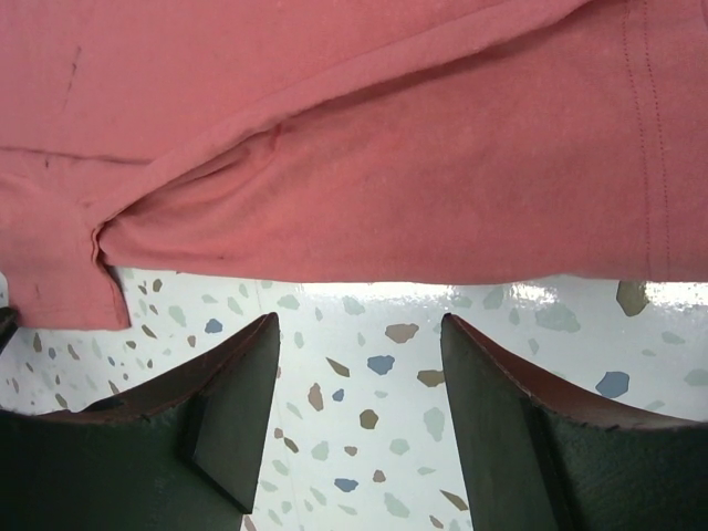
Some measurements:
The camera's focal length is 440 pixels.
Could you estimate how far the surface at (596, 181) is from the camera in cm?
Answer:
Approx. 18.4 cm
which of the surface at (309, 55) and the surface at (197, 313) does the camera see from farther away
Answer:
The surface at (197, 313)
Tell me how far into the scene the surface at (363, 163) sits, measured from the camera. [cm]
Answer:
Approx. 23.0 cm
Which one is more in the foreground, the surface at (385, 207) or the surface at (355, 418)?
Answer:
The surface at (385, 207)
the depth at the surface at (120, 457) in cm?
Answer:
Approx. 5.2 cm
